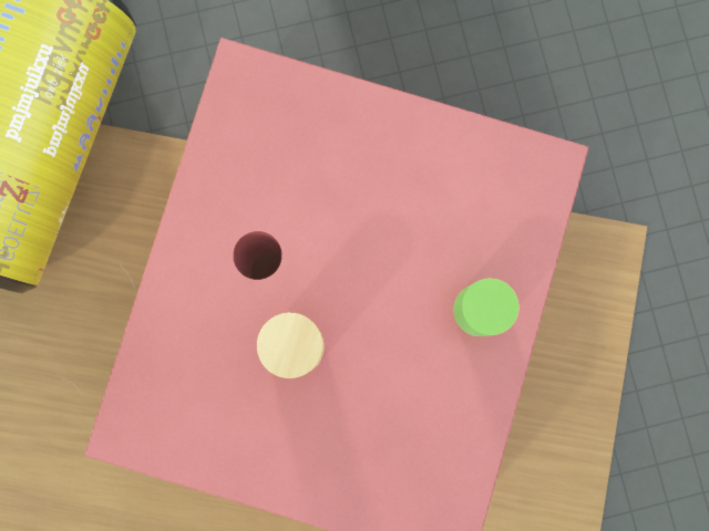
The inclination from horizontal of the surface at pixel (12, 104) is 23°.
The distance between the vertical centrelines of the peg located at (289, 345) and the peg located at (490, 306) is 6.7cm.
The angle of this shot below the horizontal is 84°.
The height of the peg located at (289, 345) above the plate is 3.5cm.
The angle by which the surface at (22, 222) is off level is 56°.
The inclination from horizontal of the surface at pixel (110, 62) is 79°.
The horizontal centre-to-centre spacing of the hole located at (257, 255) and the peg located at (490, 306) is 8.1cm.
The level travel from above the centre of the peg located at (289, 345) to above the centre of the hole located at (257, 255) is 3.5cm.
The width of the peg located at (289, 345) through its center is 2.1cm.
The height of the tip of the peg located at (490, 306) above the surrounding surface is 2.3cm.
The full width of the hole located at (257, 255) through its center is 1.8cm.
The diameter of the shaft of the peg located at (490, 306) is 1.9cm.
